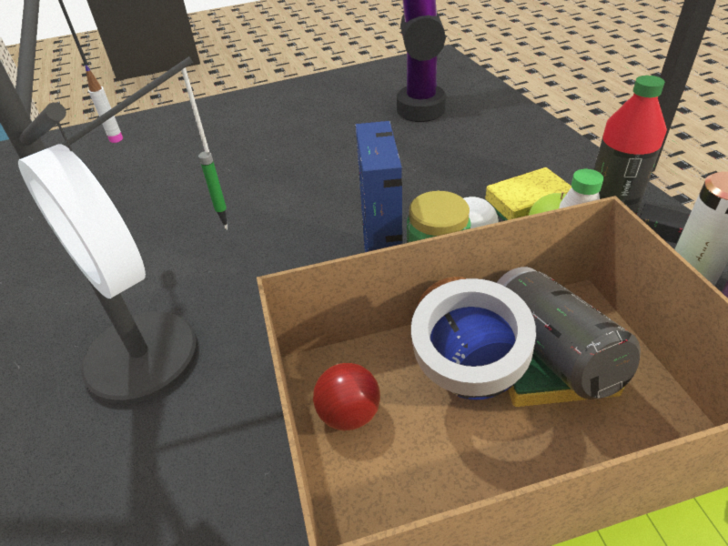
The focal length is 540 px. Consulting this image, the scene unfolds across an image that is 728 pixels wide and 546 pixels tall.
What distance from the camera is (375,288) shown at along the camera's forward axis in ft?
1.836

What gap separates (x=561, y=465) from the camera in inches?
18.99

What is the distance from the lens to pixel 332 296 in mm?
550

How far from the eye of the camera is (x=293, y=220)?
0.772 meters

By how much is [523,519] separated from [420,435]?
0.146 metres

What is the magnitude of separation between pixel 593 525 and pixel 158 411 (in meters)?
0.413

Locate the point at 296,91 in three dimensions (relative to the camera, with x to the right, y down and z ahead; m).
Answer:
(-0.135, -0.360, 1.081)

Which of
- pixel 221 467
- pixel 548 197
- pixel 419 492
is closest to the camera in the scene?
pixel 419 492

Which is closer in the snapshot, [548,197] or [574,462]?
[574,462]

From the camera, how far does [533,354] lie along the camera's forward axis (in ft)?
1.767

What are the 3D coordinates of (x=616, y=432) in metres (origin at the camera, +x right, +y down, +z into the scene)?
(0.233, 0.147, 0.502)

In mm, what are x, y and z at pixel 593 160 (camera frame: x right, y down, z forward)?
(355, -174, 841)

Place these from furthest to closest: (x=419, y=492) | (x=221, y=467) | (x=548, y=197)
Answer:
(x=548, y=197) > (x=221, y=467) > (x=419, y=492)

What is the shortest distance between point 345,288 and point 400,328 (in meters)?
0.098

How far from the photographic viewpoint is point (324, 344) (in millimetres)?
595

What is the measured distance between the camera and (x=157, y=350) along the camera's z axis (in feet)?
1.943

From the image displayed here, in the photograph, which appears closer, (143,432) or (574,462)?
(574,462)

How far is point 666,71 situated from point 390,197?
78.79 inches

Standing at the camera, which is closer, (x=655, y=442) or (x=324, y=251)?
(x=655, y=442)

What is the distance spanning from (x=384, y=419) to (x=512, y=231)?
230mm

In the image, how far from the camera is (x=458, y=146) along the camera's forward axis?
0.895m

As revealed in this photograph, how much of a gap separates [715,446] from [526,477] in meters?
0.150

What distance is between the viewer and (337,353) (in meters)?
0.588
